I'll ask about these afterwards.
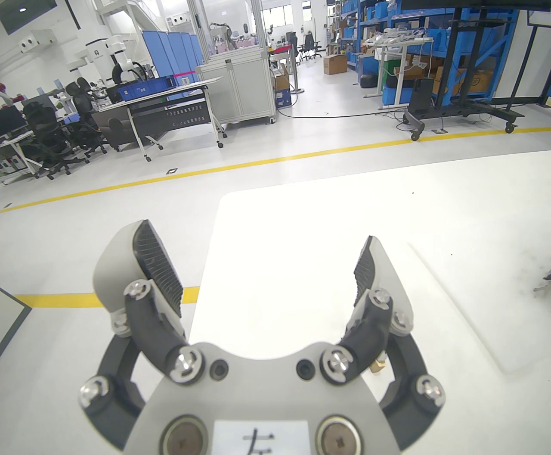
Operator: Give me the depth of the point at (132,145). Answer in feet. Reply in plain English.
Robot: Roughly 11.3 ft.
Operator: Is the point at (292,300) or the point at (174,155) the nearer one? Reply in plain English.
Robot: The point at (292,300) is the nearer one.
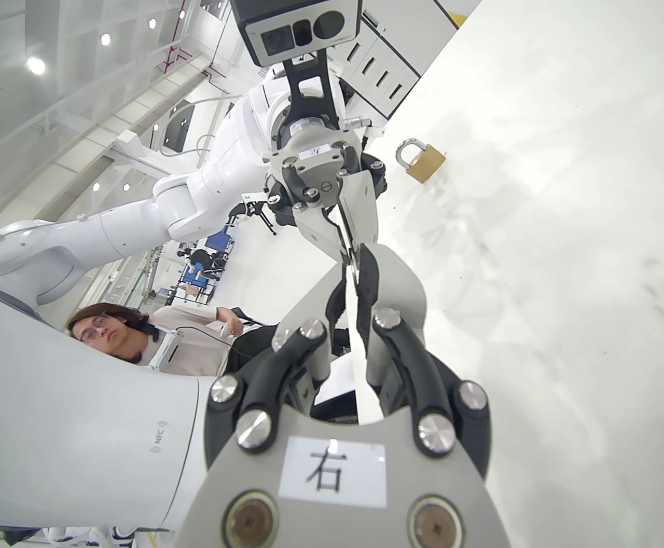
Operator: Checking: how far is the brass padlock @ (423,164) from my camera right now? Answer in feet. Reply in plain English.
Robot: The camera is 1.1 ft from the brass padlock @ (423,164).
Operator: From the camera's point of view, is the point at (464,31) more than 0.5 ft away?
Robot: Yes
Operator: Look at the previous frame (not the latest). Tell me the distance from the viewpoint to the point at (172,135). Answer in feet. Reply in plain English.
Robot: It's roughly 11.0 ft from the lens.
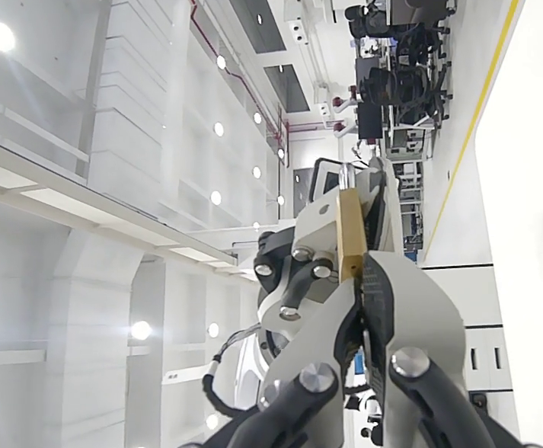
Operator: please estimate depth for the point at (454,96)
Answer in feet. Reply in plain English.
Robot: I'd say 12.3 ft.
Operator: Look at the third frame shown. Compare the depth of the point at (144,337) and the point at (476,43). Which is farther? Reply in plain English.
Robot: the point at (144,337)
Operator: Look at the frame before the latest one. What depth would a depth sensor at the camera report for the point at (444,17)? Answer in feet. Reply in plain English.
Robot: That's 4.9 ft.
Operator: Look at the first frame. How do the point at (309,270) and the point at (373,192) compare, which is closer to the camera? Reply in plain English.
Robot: the point at (309,270)
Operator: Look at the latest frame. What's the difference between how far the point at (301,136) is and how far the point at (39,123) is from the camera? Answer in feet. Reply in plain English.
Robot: The gap is 10.1 ft.
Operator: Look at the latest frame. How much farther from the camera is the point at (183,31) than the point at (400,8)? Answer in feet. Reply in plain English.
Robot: About 5.9 ft further away.
